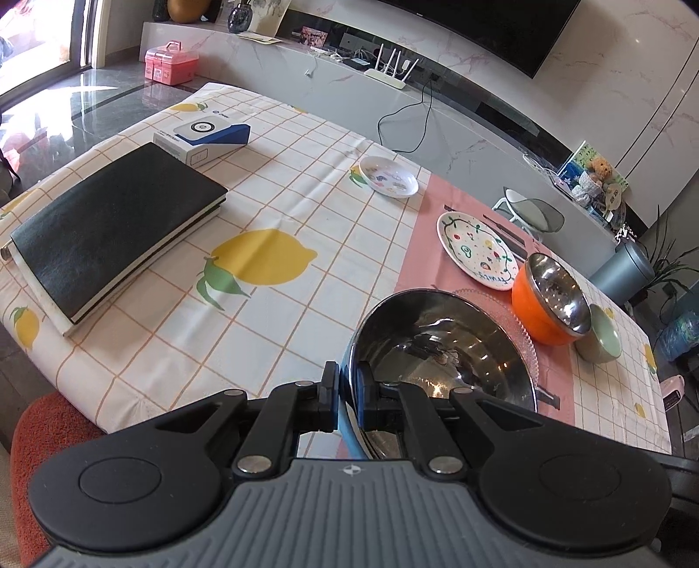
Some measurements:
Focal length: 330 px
1. What depth would a depth sensor at the camera report for the surface at (x=253, y=75)? Use feet.
4.5 feet
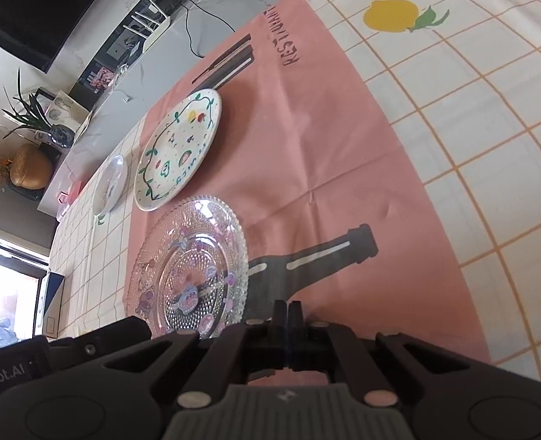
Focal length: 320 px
2. What depth would a depth sensor at the camera report for the surface at (x=69, y=296)? Use feet.
1.4 feet
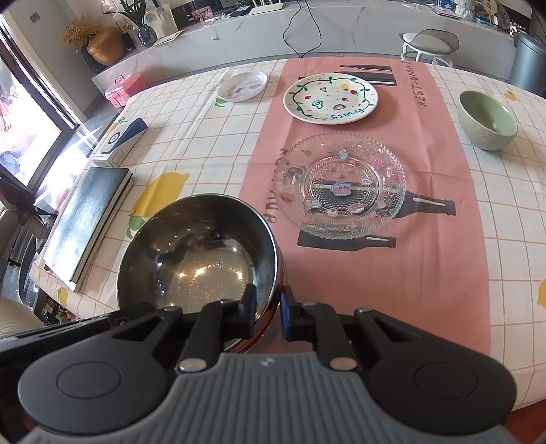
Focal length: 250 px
3. What depth would a depth sensor at the camera report for the surface at (x=299, y=56)? Use feet.
4.0 feet
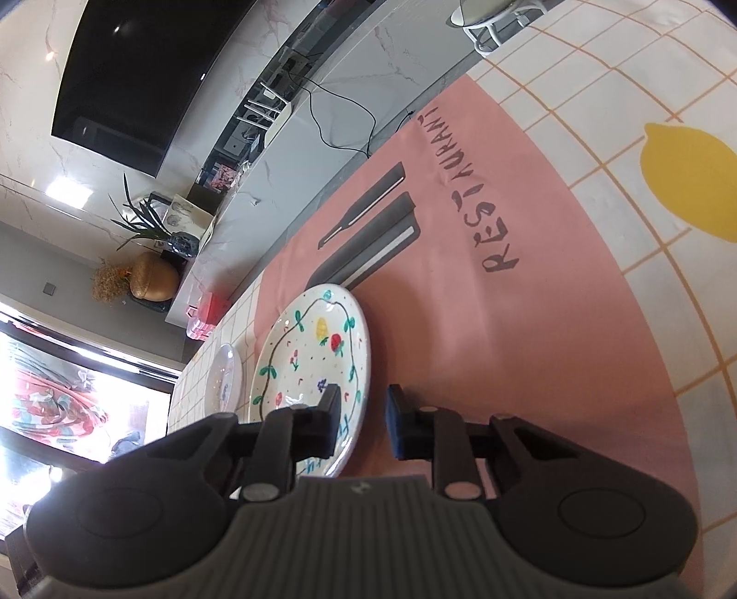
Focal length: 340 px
4. What depth would a depth sensor at the camera report for the surface at (x=236, y=189)? Use feet.
4.6 feet
